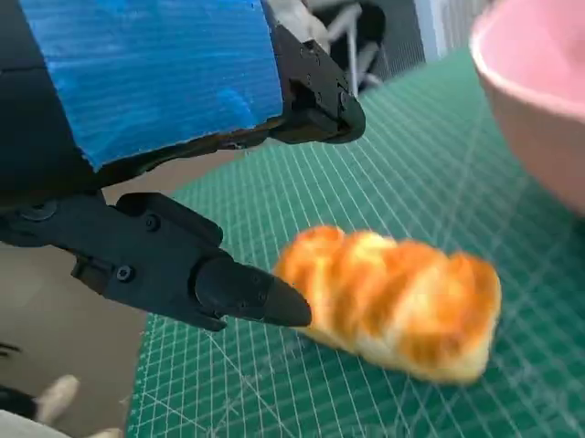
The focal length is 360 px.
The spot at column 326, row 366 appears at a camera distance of 19.2cm.
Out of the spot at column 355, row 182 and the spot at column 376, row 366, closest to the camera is the spot at column 376, row 366.
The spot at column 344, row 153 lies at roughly 33.5cm from the camera.
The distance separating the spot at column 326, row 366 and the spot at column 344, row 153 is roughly 20.4cm.
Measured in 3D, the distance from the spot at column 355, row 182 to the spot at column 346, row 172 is 2.0cm.
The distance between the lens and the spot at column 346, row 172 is 31.2cm.
